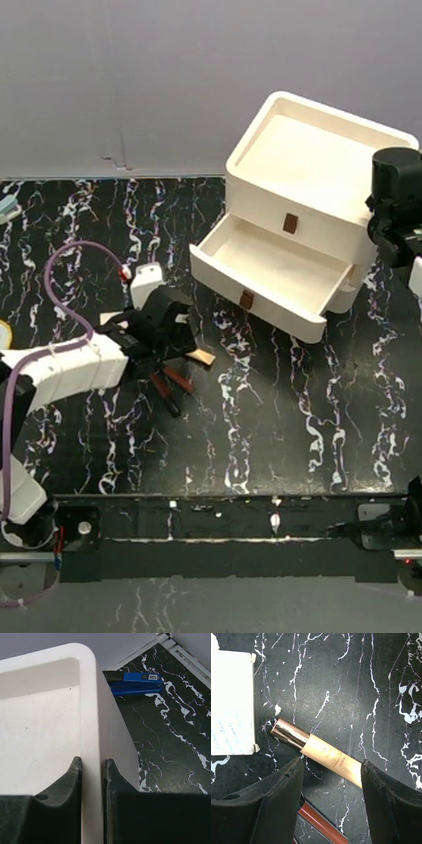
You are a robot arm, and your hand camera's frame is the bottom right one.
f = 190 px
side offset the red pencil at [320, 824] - left: 1 centimeter
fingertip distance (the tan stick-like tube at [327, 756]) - 2 centimeters
